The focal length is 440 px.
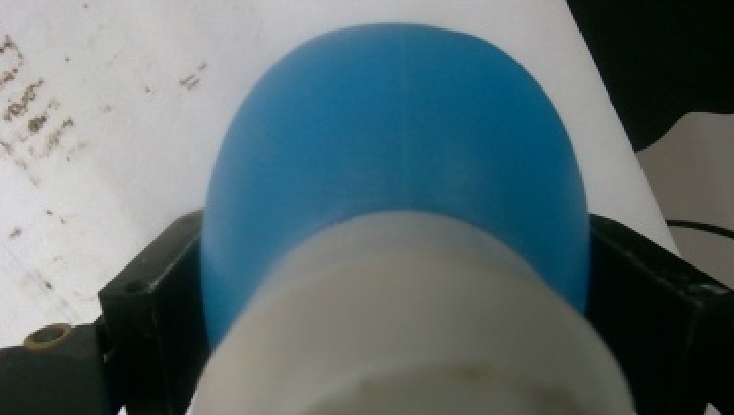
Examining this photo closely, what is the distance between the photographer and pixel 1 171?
213 mm

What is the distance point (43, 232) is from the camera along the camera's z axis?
221mm

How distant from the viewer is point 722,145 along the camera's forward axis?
2.938ft

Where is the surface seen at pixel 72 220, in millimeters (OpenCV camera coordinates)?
(-152, 7, 219)

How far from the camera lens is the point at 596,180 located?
0.693ft

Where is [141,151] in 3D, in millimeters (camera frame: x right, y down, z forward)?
(-110, -27, 210)

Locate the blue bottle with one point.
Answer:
(397, 165)

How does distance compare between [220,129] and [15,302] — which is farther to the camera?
[15,302]

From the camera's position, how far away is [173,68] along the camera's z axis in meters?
0.201

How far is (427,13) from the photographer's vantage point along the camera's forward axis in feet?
0.640

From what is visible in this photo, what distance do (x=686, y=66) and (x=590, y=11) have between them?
2.82 inches

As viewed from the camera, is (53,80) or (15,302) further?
(15,302)

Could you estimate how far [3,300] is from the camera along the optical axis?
231mm

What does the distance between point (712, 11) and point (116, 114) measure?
1.063 feet

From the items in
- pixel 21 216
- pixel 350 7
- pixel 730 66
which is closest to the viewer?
pixel 350 7

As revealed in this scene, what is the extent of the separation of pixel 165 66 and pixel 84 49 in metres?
0.039

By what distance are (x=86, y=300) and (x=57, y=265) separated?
23 millimetres

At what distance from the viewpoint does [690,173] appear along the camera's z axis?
914mm
